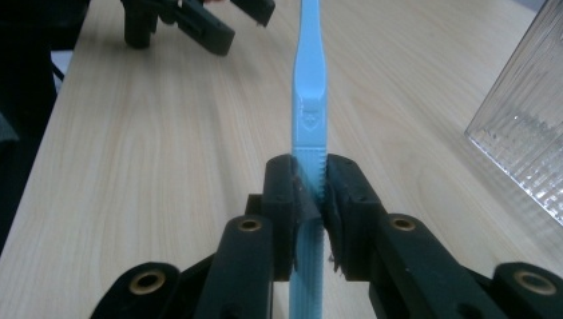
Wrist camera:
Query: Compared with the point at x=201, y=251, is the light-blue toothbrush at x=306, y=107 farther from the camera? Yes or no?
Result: no
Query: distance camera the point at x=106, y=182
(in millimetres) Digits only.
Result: 187
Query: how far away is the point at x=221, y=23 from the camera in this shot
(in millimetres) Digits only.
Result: 197
